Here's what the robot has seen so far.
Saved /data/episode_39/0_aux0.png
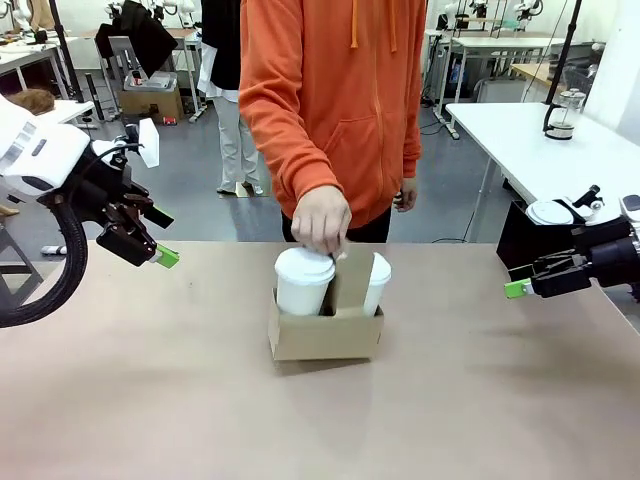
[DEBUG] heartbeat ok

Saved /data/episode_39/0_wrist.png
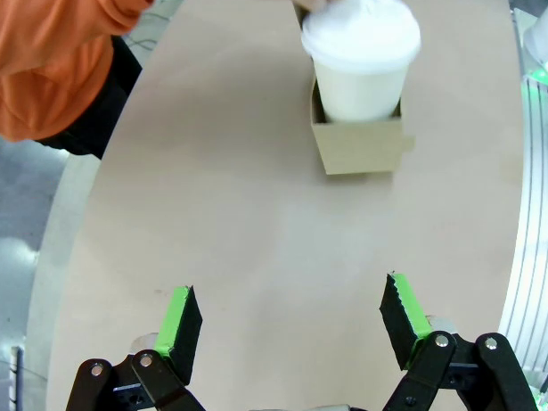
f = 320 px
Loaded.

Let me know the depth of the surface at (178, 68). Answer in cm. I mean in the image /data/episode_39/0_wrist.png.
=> 47.7 cm
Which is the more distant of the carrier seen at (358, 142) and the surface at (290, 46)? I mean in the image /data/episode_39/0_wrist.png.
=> the surface at (290, 46)
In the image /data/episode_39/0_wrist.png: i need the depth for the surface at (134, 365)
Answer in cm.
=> 8.7 cm
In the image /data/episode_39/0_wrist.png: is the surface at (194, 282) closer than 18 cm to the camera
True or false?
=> false
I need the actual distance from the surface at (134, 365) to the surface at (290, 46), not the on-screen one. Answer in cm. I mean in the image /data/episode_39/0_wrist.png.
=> 46.9 cm
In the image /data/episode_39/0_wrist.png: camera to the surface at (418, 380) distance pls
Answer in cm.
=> 7.1 cm
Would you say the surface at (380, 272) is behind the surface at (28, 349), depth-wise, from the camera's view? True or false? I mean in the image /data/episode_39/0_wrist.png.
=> false
